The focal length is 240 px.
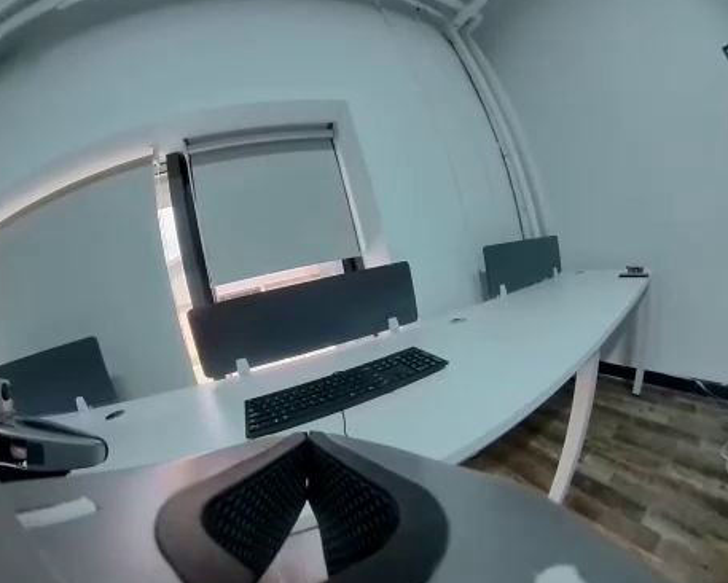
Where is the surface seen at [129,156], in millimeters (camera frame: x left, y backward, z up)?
(920, -647, 594)

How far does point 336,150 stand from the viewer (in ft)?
3.637

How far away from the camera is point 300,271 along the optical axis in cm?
105.7

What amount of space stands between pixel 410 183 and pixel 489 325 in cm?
68.3

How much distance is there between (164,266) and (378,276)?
803mm

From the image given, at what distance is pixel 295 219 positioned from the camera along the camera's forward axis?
1.015 metres

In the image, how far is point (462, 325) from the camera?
80.3cm

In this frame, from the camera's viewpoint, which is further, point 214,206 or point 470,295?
point 470,295

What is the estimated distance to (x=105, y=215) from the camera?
23.97 inches

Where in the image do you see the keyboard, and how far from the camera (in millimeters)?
[346,387], 465 millimeters

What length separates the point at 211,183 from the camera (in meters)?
0.861

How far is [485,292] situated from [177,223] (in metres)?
1.463

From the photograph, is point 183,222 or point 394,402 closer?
point 394,402

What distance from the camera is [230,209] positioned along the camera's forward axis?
0.896 m

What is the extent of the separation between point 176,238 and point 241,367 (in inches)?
25.14

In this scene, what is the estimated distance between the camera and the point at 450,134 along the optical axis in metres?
1.212

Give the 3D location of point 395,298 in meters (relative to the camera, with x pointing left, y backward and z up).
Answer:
(-0.116, -0.886, -0.025)

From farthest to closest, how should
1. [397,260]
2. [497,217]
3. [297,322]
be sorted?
1. [497,217]
2. [397,260]
3. [297,322]
